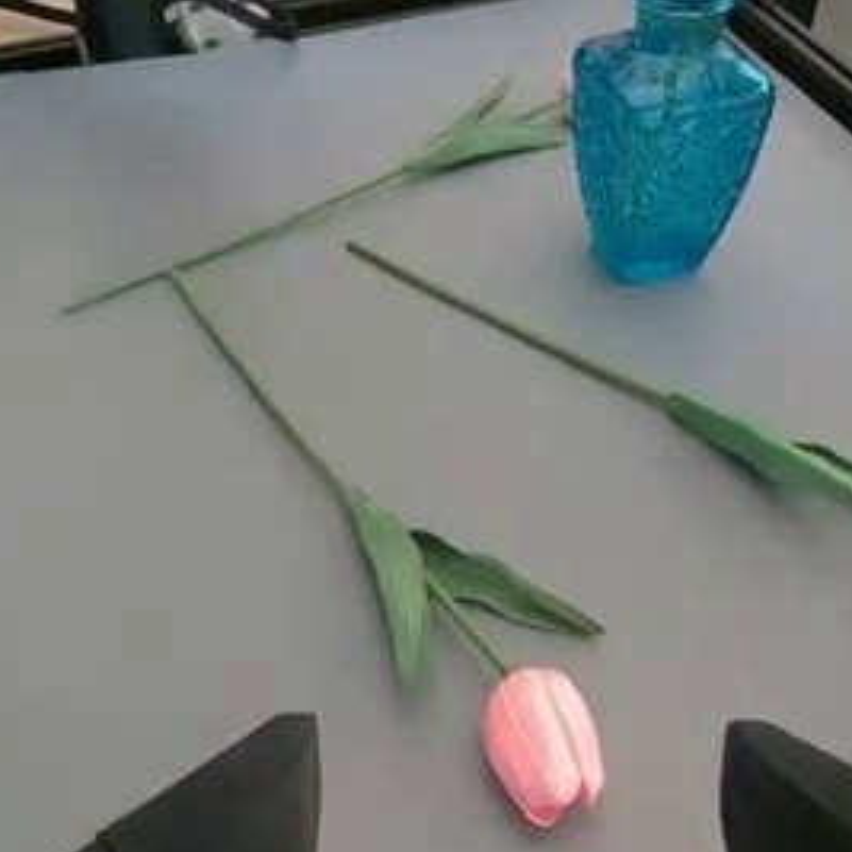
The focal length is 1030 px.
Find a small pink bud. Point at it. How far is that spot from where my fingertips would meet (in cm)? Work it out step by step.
Where the fingertips would meet: pixel (532, 754), depth: about 10.9 cm
Small pink bud: pixel (537, 716), depth: about 30.6 cm
Ahead = object depth - fingertip depth = 30.6 - 10.9 = 19.7 cm
Right of the fingertips: about 2.1 cm
Down from the fingertips: about 2.2 cm
Distance = sqrt(ahead^2 + right^2 + down^2) = sqrt(19.7^2 + 2.1^2 + 2.2^2) = 19.9 cm
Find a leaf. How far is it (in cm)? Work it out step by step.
Pixel: (473, 575)
Opposite edges: (423, 557), (602, 632)
Apparent span = sqrt((602 - 423)^2 + (632 - 557)^2) = 194 px
Real span: about 6.9 cm
Distance = focal length * real span / apparent span = 1030 * 6.9 / 194 = 36.6 cm
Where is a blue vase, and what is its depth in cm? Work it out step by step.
Pixel: (671, 97)
Opposite edges: (575, 140), (764, 140)
Apparent span = 764 - 575 = 189 px
Real span: about 7.9 cm
Distance = focal length * real span / apparent span = 1030 * 7.9 / 189 = 43.1 cm
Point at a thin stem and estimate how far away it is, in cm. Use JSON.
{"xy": [537, 343], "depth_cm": 45.3}
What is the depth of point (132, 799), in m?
0.320
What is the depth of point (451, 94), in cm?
59.2
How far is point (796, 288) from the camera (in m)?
0.475
